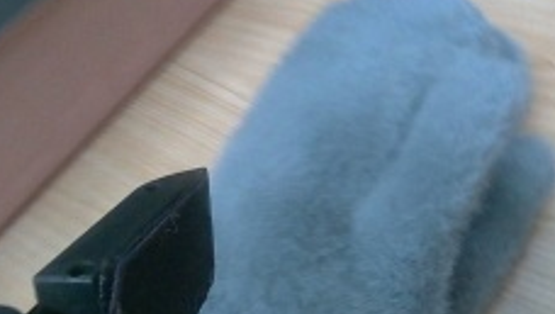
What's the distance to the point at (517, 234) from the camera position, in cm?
The depth is 17.4 centimetres.

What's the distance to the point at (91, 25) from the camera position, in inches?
10.5 inches, roughly.

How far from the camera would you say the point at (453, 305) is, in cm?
Roughly 16.3 centimetres from the viewpoint.

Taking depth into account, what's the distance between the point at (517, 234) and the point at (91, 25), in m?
approx 0.213 metres

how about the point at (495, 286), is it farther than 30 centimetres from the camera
no

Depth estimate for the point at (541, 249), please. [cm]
About 18.3 centimetres from the camera.

